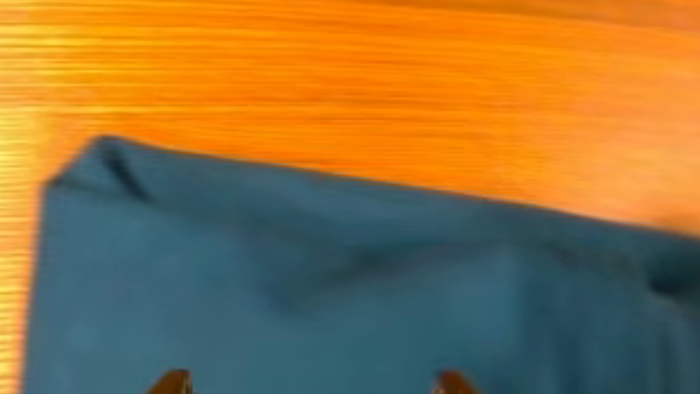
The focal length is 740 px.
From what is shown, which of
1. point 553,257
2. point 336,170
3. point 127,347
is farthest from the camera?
point 336,170

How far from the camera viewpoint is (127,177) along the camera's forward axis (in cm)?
26.0

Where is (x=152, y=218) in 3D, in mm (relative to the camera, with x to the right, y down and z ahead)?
(-68, 7, 250)

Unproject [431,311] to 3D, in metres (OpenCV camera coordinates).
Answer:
(0.027, 0.039, 0.255)

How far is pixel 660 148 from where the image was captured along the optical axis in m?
0.316

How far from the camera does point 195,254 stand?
251mm

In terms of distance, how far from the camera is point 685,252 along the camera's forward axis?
0.313 metres

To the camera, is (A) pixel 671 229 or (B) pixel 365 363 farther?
(A) pixel 671 229

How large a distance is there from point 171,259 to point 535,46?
0.171m

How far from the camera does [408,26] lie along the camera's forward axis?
0.962 feet

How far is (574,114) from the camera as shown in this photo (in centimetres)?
30.8

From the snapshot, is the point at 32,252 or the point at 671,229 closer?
the point at 32,252

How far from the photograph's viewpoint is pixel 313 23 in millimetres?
284

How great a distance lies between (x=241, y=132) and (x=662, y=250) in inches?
7.07

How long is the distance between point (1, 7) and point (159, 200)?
3.62 inches

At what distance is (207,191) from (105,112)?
0.156 ft

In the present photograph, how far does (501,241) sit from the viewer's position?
11.63 inches

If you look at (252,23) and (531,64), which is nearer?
(252,23)

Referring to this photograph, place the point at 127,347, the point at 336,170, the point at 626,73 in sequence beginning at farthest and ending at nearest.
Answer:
the point at 626,73, the point at 336,170, the point at 127,347

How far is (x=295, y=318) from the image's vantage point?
0.250m

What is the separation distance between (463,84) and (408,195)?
51 millimetres

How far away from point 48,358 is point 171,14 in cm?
13.0

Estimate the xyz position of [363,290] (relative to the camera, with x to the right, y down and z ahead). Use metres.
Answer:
(0.004, 0.032, 0.257)
